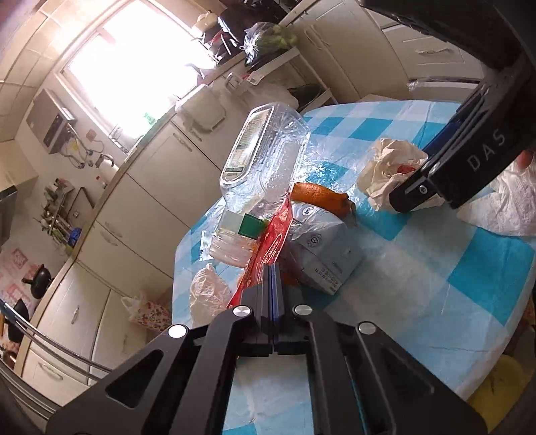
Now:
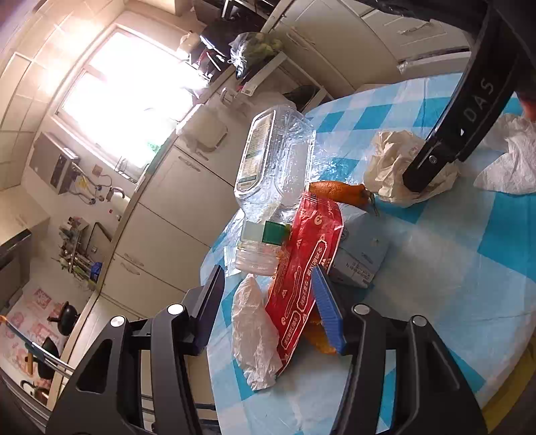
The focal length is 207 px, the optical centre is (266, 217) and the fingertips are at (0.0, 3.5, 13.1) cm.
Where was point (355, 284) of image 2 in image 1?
[322, 290]
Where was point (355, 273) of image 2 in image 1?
[323, 279]
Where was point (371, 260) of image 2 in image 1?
[340, 269]
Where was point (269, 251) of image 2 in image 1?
[244, 243]
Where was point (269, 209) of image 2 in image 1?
[250, 202]
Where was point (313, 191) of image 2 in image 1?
[296, 192]
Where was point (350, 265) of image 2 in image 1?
[319, 270]
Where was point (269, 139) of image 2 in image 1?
[262, 134]
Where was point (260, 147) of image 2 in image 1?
[252, 140]
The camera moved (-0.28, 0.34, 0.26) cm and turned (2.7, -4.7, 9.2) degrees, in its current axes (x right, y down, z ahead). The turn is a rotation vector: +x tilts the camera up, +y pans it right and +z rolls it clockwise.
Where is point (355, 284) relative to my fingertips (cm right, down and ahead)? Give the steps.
Same point in image 1: (322, 290)
Lens distortion: too large to triangulate
Depth by eye ≈ 12.3 cm
Right of the camera ≈ 5.9 cm
Down from the camera ≈ 4.5 cm
From the fingertips = (right, down, depth) − fingertips = (5.9, 4.5, 12.3) − (0.0, 3.5, 13.1) = (5.9, 1.0, -0.8) cm
Is that point where the fingertips would close? no
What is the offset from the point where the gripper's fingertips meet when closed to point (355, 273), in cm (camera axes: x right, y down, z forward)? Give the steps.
Same point in image 1: (323, 279)
Lens distortion: small
With the camera's turn undone = (323, 279) rotated by (-2.7, 4.7, -9.2) degrees = (353, 280)
Disparity in y = 280 − 273 = 7 px, too small to triangulate
Depth by eye ≈ 11.9 cm
Right of the camera ≈ 5.7 cm
Down from the camera ≈ 3.6 cm
From the fingertips = (right, down, depth) − fingertips = (5.7, 3.6, 11.9) − (0.0, 3.5, 13.1) = (5.7, 0.1, -1.2) cm
Is that point where the fingertips would close? no
